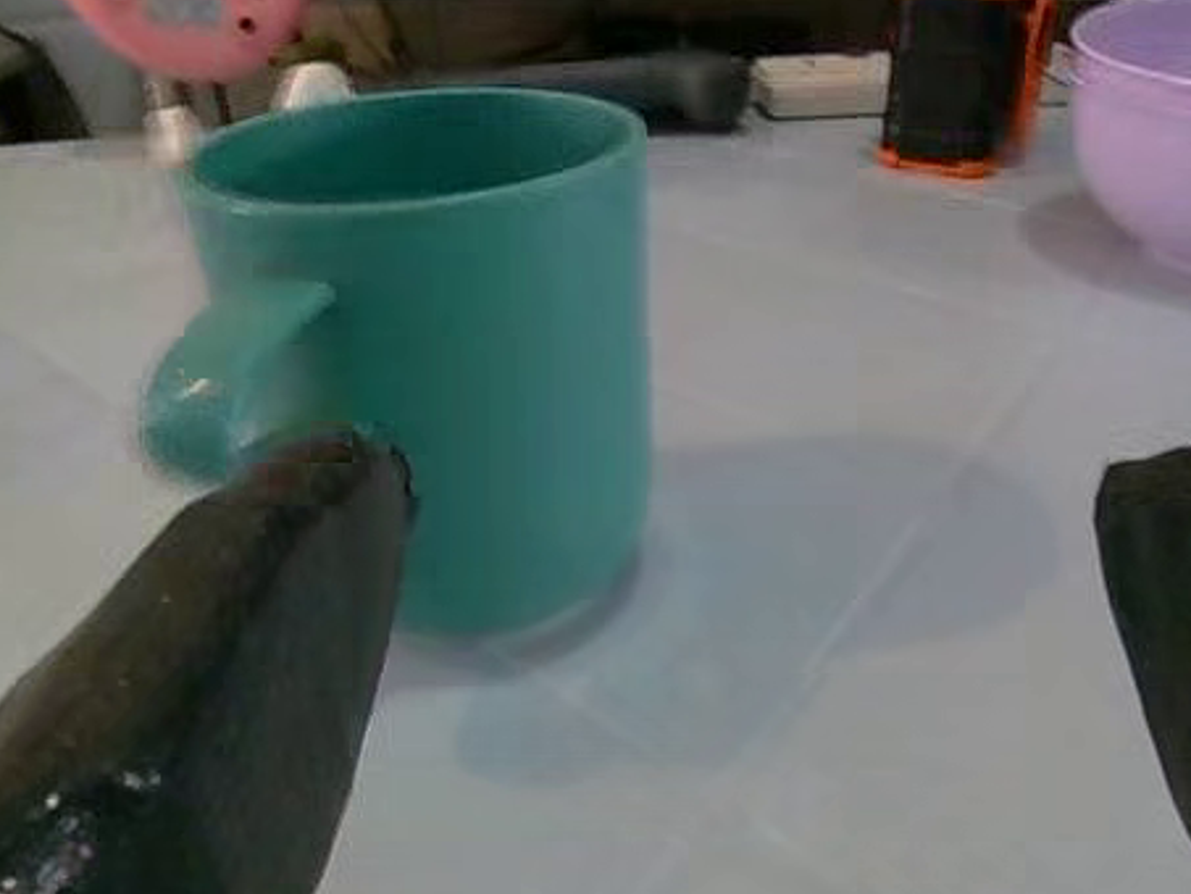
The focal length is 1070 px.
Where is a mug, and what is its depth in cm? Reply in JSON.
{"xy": [456, 345], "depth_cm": 17.1}
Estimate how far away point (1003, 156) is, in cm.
50.0
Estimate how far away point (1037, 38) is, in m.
0.480
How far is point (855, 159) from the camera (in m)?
0.522
